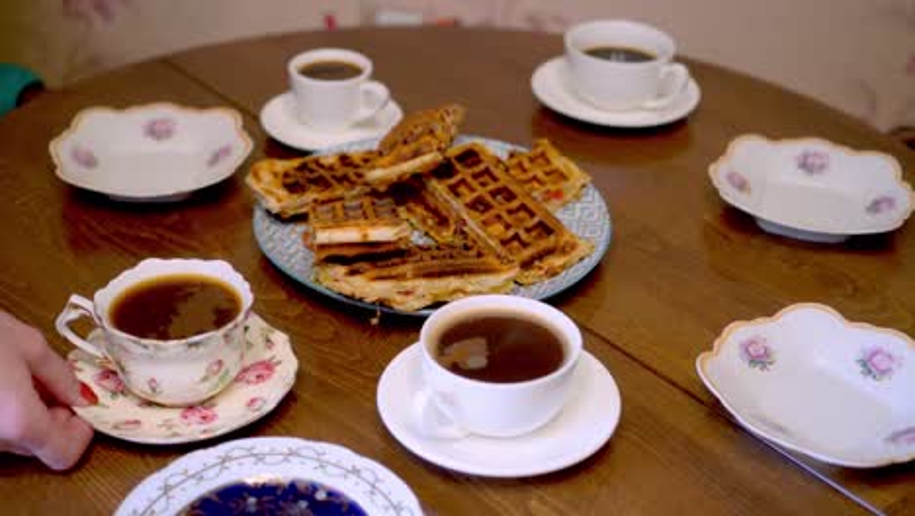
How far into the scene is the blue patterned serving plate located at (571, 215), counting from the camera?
43.5 inches
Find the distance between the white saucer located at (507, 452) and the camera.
35.0 inches
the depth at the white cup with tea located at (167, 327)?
35.5 inches
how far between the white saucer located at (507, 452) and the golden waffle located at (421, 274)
6.3 inches
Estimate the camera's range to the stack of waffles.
43.1 inches
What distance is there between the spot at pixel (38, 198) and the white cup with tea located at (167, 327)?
10.6 inches
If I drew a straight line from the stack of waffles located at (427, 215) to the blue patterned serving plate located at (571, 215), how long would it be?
4.2 inches
